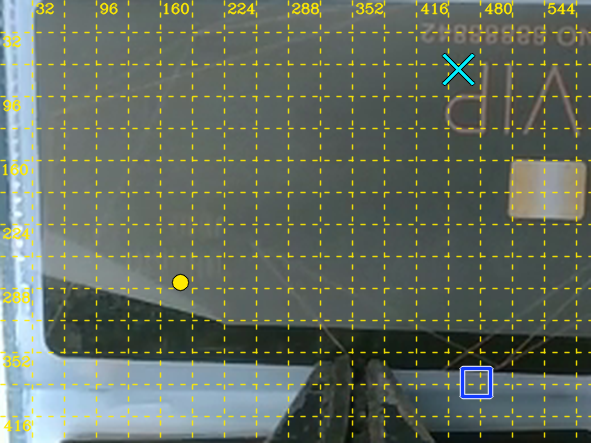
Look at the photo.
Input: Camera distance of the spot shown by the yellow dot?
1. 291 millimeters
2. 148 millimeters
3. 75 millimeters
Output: 2
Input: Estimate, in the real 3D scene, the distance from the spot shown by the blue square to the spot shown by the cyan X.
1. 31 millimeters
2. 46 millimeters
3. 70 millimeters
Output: 2
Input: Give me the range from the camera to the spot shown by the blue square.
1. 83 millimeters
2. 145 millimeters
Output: 2
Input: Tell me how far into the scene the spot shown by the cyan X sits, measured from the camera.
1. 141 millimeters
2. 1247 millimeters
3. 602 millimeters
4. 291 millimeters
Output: 1
